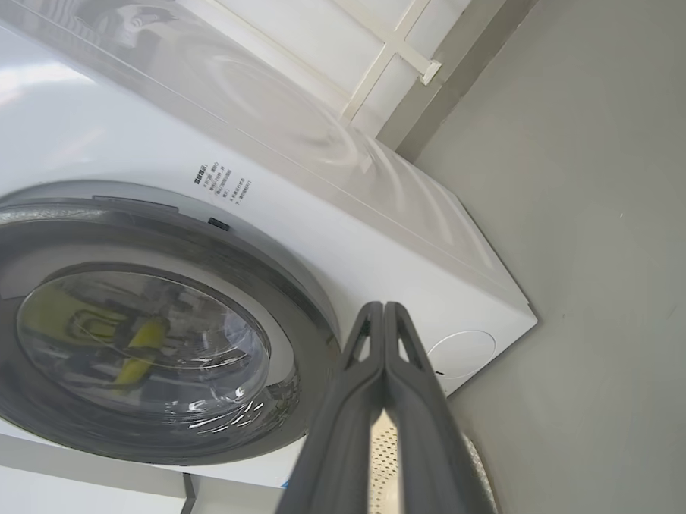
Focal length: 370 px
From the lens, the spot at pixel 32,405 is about 44.5 cm away.
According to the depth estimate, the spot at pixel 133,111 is 30.6 cm from the camera.
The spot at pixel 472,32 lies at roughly 90.1 cm from the camera.
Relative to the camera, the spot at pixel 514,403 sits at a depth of 51.1 cm.
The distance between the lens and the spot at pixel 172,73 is 36.3 cm.
